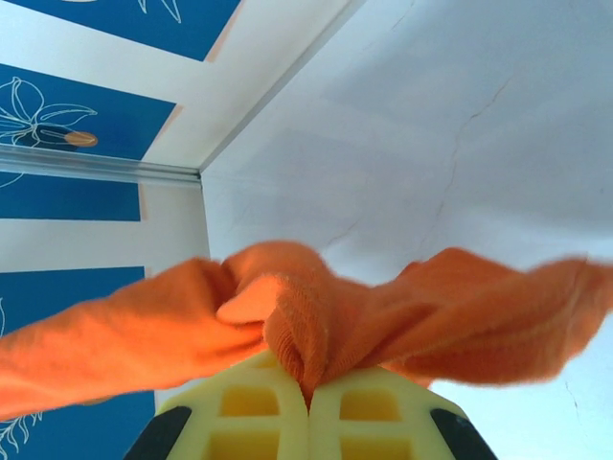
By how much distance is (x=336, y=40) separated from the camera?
1.803 ft

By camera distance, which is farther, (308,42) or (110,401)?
(110,401)

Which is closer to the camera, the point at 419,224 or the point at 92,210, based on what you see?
the point at 419,224

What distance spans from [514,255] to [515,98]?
14.8 cm

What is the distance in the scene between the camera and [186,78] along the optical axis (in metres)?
0.643

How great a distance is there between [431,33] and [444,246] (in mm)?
242

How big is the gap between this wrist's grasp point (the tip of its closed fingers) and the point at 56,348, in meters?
0.230

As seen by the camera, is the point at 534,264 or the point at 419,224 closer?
the point at 534,264

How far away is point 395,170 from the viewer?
0.462m

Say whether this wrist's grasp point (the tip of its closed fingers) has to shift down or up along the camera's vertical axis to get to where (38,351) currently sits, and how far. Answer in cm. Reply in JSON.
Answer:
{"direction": "down", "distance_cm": 4.7}

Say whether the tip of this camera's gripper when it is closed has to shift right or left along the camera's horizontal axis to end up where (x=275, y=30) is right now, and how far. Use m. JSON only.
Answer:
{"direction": "left", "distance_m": 0.046}

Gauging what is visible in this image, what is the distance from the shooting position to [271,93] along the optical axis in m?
0.684

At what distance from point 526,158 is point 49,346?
412 mm

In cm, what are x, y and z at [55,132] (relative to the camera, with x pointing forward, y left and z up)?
(73.1, 49.0, 19.1)

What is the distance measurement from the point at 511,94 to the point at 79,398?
1.427 feet

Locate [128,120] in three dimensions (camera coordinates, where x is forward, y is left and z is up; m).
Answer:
(0.731, 0.344, 0.214)

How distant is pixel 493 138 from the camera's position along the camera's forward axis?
0.367m

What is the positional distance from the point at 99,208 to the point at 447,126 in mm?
749

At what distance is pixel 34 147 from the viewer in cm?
76.5

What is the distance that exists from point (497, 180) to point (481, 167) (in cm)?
2.2

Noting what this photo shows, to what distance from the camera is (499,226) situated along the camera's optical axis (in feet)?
1.187

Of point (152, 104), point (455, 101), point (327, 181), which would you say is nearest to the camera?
point (455, 101)

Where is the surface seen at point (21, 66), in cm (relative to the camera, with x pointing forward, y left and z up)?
(56.0, 42.5, 24.5)

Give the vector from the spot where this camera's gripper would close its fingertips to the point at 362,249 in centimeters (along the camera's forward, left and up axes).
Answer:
(40.9, -7.6, 0.7)

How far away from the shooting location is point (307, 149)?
0.599 meters

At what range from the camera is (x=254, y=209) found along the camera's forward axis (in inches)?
28.62

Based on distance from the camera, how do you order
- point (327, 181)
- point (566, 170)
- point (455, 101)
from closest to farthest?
point (566, 170) → point (455, 101) → point (327, 181)
